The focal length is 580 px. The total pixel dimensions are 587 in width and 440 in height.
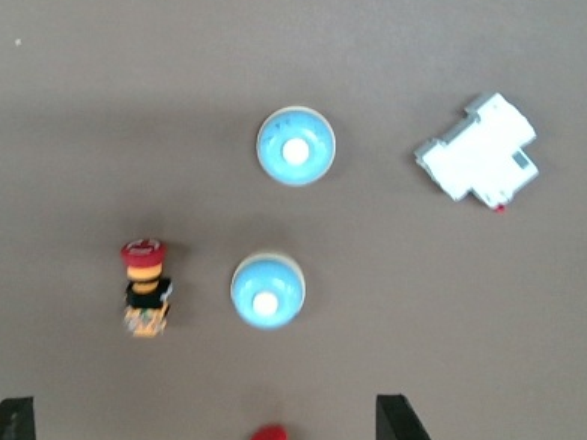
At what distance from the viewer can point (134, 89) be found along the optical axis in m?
0.47

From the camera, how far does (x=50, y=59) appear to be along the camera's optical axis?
0.46 meters

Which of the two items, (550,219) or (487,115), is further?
(550,219)

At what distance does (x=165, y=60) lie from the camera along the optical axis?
1.525 feet

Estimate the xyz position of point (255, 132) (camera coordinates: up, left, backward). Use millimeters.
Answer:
(73, 32, -479)

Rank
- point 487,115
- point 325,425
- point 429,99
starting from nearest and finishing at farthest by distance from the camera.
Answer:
point 487,115, point 429,99, point 325,425

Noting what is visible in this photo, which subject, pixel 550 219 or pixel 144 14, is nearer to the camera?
pixel 144 14

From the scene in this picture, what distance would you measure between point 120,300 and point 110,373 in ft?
0.24

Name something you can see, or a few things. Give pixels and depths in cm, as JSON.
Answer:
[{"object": "white plastic breaker block", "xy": [478, 151], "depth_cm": 44.7}]

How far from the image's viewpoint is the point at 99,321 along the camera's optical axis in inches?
20.47

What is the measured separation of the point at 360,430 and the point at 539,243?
0.23m

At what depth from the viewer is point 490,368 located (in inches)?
20.70

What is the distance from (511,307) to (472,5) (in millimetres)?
252

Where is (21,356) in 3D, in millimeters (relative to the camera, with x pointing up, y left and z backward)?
(-130, 256, -530)

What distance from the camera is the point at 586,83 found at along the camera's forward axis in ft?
1.53

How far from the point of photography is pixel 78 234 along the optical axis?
0.50 metres

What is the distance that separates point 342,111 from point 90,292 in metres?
0.27

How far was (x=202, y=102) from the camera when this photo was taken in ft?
1.55
